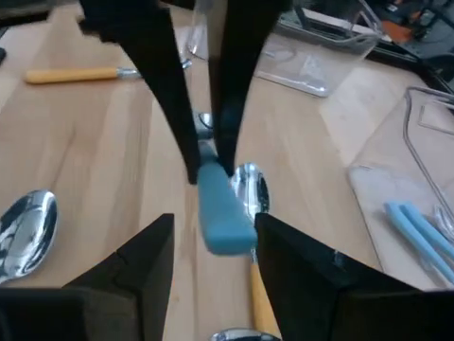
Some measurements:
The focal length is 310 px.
Are my finger tips less than 0.4 m off from the spoon at (22, 235)? Return JSON.
Answer: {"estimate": true}
How far left/right must the TCP travel to sit in line with the blue handle at (402, 223)? (in m) Return JSON. Use signs: + is right.
Answer: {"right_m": 0.202}
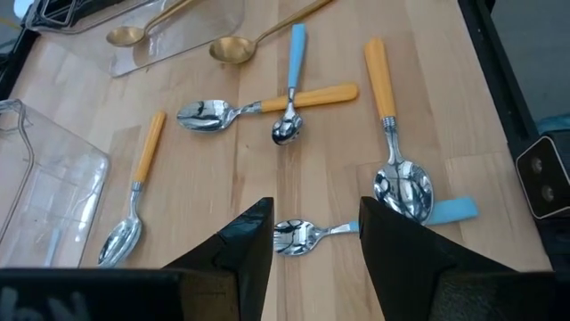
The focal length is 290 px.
Are my finger tips less than 0.1 m off from the pale blue handle at (297, 34)? Return JSON.
Answer: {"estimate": false}
How far left/right must the TCP travel to sit in line with the gold spoon at (232, 49)? (in m) Return JSON. Use signs: + is right.
Answer: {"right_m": -0.075}
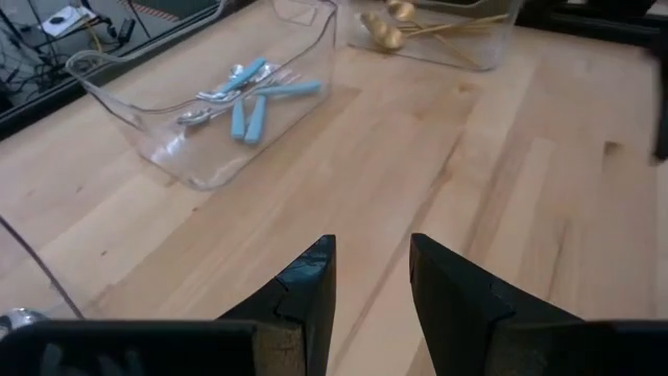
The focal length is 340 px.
Are my finger tips less than 0.58 m off from the blue handle at (254, 132)? Return JSON.
Answer: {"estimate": true}
